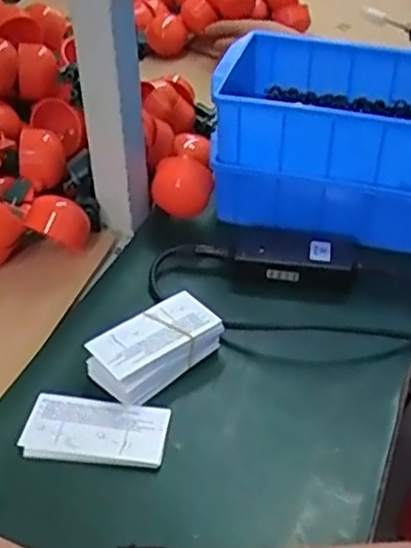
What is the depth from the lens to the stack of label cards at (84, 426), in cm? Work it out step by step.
Edge pixels: (25, 424), (165, 442)
Real span across the view ≈ 10.8 cm
Span in pixels = √((165 − 25)² + (442 − 424)²) = 141 px
Focal length ≈ 710 px
Distance = focal length × real span ÷ span in pixels = 710 × 10.8 ÷ 141 = 54.4 cm
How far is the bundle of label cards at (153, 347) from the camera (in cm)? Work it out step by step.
Edge pixels: (96, 384), (214, 313)
Real span across the view ≈ 11.6 cm
Span in pixels = √((214 − 96)² + (384 − 313)²) = 138 px
Distance = focal length × real span ÷ span in pixels = 710 × 11.6 ÷ 138 = 59.7 cm
